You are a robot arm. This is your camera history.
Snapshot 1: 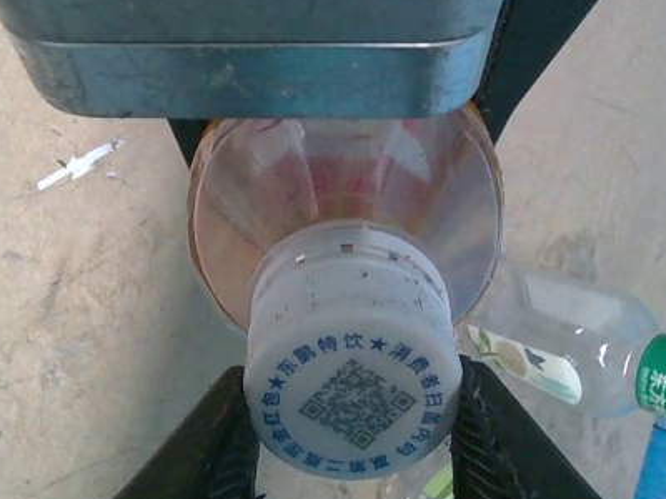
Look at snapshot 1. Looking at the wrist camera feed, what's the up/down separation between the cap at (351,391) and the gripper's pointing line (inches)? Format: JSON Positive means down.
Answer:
{"down_in": -0.3}
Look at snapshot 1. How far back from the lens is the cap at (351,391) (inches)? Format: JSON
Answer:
{"answer_in": 3.4}
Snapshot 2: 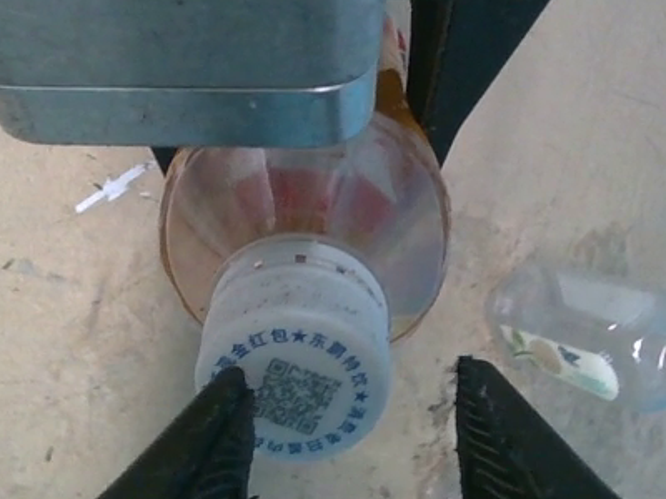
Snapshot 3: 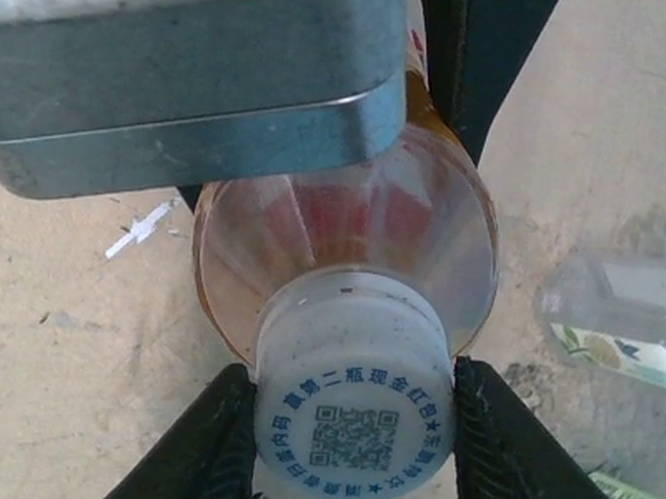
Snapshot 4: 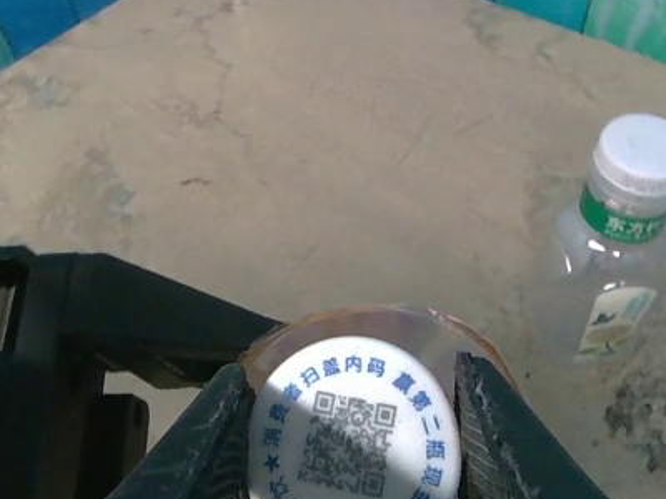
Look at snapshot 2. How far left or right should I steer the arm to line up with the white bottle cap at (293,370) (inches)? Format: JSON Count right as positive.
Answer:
{"right_in": -0.4}
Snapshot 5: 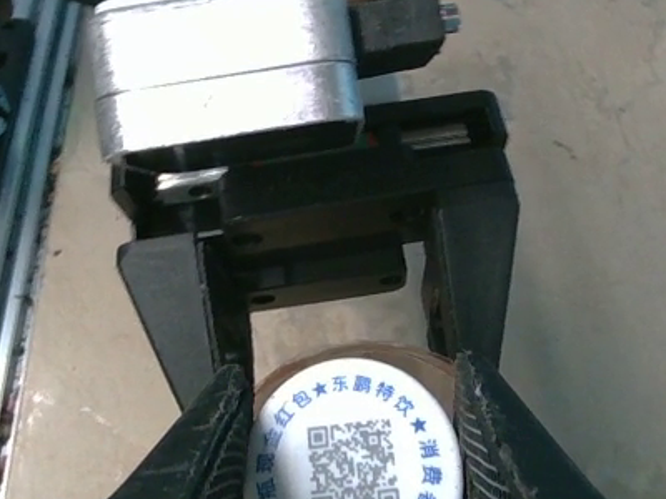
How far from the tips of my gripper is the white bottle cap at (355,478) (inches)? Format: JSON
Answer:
{"answer_in": 1.3}
